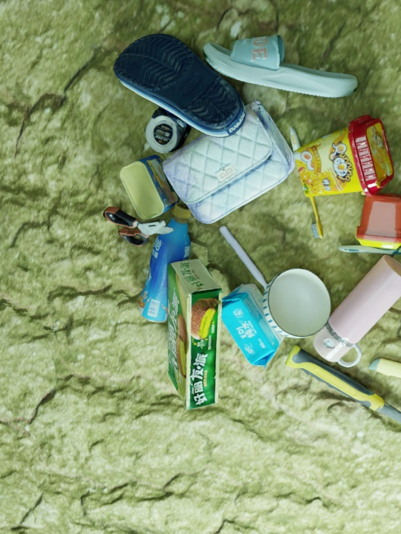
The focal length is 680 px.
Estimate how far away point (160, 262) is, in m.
1.161
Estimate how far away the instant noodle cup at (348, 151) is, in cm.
105.3
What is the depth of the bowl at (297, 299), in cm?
115.0
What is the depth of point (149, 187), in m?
1.125
